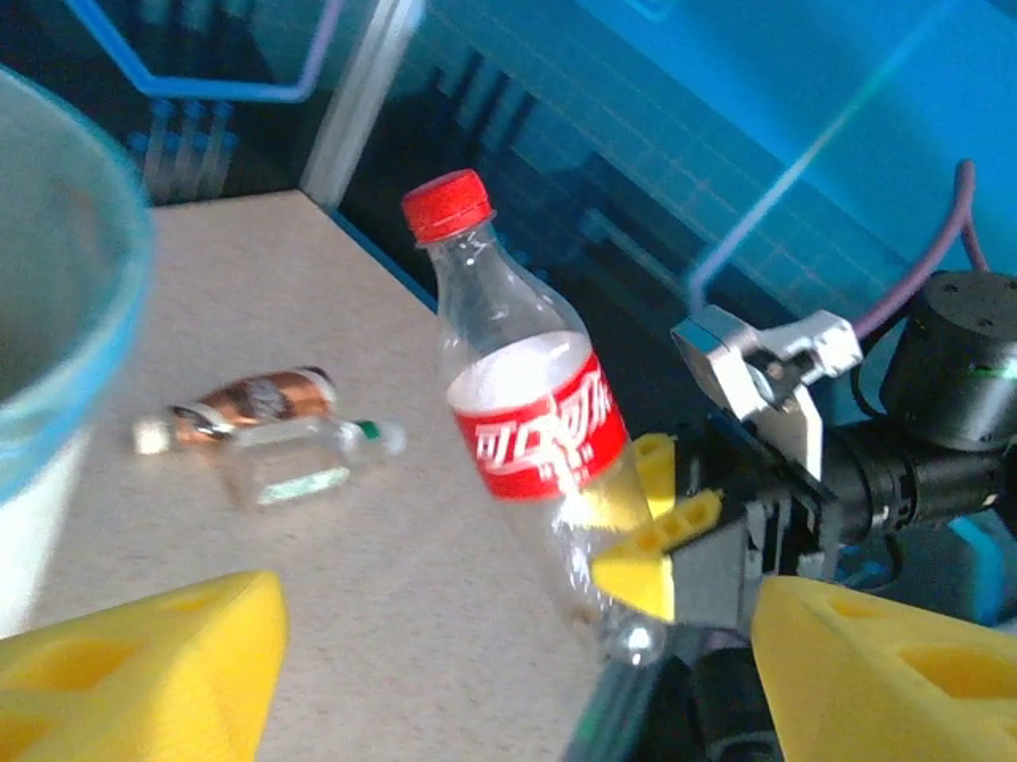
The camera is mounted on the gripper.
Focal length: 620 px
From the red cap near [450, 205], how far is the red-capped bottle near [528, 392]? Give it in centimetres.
Estimated: 7.3 centimetres.
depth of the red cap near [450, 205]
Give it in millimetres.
Its depth is about 215 millimetres.
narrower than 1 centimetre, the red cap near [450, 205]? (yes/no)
no
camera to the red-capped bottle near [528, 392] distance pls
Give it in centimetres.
I'd estimate 23.2 centimetres.
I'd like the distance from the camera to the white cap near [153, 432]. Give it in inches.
Looks like 19.2 inches.
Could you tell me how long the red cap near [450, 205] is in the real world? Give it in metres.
My estimate is 0.029 metres.
